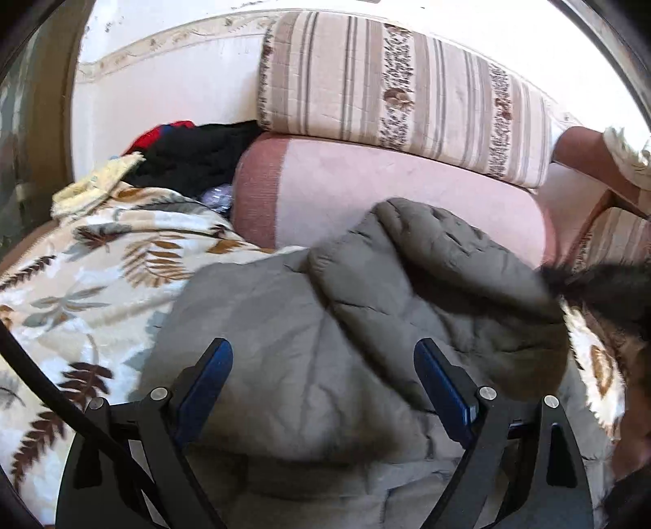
- Depth to the point at (409, 433), please. Use mm.
- 123 mm
- Depth to the point at (348, 369), please. Use mm.
- 156 mm
- Depth to the point at (168, 358), please. Use mm.
- 150 mm
